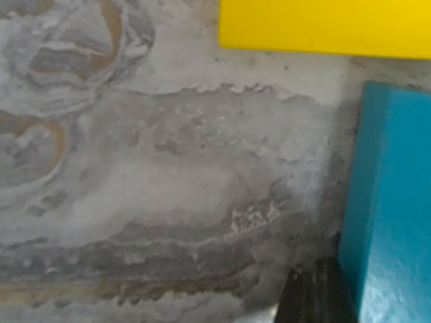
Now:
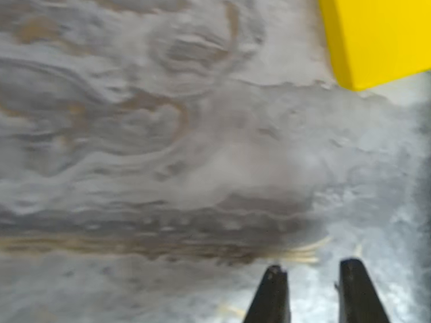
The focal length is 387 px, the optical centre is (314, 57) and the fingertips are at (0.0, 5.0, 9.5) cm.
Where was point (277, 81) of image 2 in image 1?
[174, 88]
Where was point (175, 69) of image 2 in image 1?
[43, 84]
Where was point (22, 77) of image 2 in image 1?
out of view
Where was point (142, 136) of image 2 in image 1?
[9, 165]
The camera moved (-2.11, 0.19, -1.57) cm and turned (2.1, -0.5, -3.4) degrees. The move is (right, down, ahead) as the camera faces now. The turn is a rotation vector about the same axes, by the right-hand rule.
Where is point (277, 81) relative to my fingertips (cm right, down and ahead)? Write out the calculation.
In image 1: (174, 88)
Lens distortion: small
With the camera's turn undone = (174, 88) rotated by (-2.1, 0.5, 3.4) degrees = (175, 94)
Disparity in x = 175 - 277 = -102 px
Pixels from centre = 175 - 314 = -139 px
Depth = (focal length * move right - pixels from centre * move ahead) / disparity = (387 * (-2.11) - (-139) * (-1.57)) / (-102) = (-816.57 - 218.23) / (-102) = -1034.8 / (-102) = 10.1 cm
Right of the camera = (x - centre x) * depth / focal length = (277 - 314) * 10.1 / 387 = -1.0 cm
Down from the camera = (y - centre y) * depth / focal length = (81 - 57) * 10.1 / 387 = 0.6 cm
From the fingertips = (right, down, depth) - fingertips = (-1.0, 0.6, 10.1) - (0.0, 5.0, 9.5) = (-1.0, -4.4, 0.6) cm
Between the fingers? no
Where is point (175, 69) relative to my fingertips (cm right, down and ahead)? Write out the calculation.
In image 1: (43, 84)
Lens distortion: small
With the camera's turn undone = (43, 84) rotated by (-2.1, 0.5, 3.4) degrees = (46, 82)
Disparity in x = 46 - 175 = -129 px
Pixels from centre = 46 - 314 = -268 px
Depth = (focal length * move right - pixels from centre * move ahead) / disparity = (387 * (-2.11) - (-268) * (-1.57)) / (-129) = (-816.57 - 420.76) / (-129) = -1237.33 / (-129) = 9.6 cm
Right of the camera = (x - centre x) * depth / focal length = (175 - 314) * 9.6 / 387 = -3.4 cm
Down from the camera = (y - centre y) * depth / focal length = (69 - 57) * 9.6 / 387 = 0.3 cm
From the fingertips = (right, down, depth) - fingertips = (-3.4, 0.3, 9.6) - (0.0, 5.0, 9.5) = (-3.4, -4.7, 0.1) cm
Between the fingers? no
